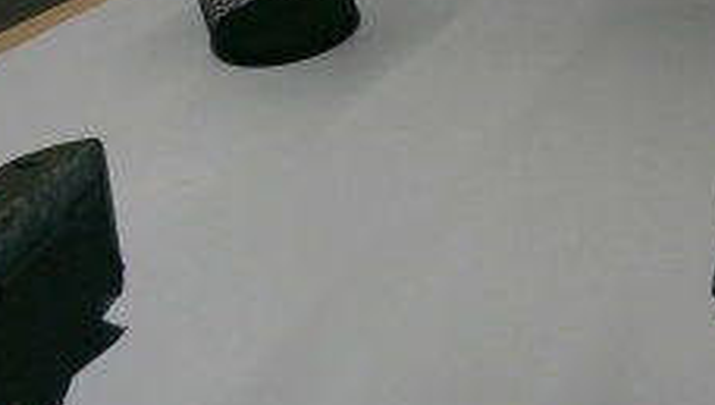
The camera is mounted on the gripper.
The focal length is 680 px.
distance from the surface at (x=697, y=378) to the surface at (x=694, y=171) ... 9.0 cm.
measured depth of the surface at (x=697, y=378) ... 17.0 cm.
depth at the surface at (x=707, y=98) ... 26.7 cm.
